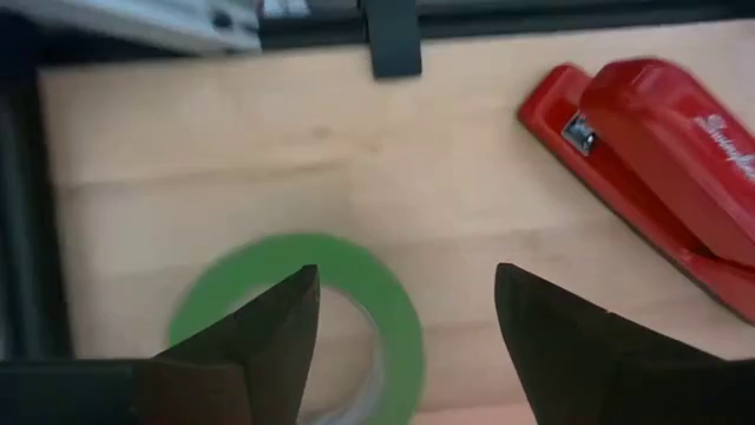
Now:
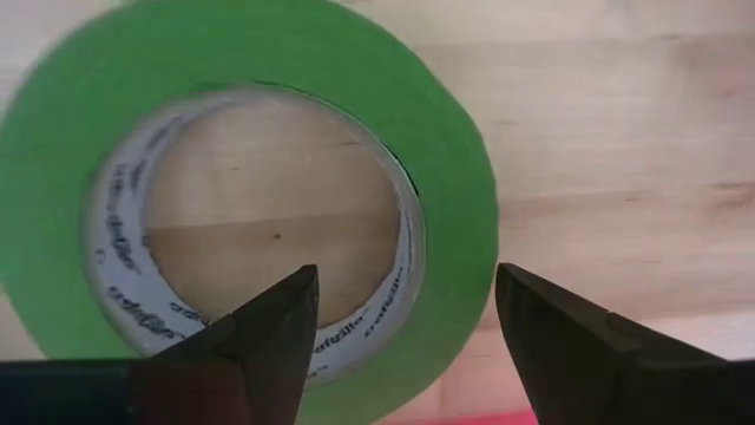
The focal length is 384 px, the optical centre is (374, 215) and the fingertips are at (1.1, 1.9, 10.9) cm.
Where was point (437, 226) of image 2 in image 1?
[389, 342]
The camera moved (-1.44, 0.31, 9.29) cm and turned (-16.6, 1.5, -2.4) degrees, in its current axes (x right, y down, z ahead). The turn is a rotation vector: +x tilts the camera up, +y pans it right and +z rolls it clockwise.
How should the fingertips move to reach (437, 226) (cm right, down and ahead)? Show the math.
In image 1: (389, 342)
Lens distortion: small
Without the rotation = (389, 342) rotated by (16.6, -1.5, 2.4) degrees = (376, 227)
Parallax in x = 376 − 437 = -61 px
Pixels from centre = 376 − 374 = 2 px
Depth = (focal length × move right − pixels from centre × move ahead) ÷ parallax = (384 × (-1.44) − 2 × 9.29) ÷ (-61) = (-552.96 − 18.58) ÷ (-61) = -571.54 ÷ (-61) = 9.4 cm
Right of the camera = (x − centre x) × depth ÷ focal length = (437 − 374) × 9.4 ÷ 384 = 1.5 cm
Down from the camera = (y − centre y) × depth ÷ focal length = (226 − 215) × 9.4 ÷ 384 = 0.3 cm
From the fingertips = (right, down, depth) − fingertips = (1.5, 0.3, 9.4) − (1.1, 1.9, 10.9) = (0.4, -1.6, -1.5) cm
If I closed now, would that point be between the fingertips? no
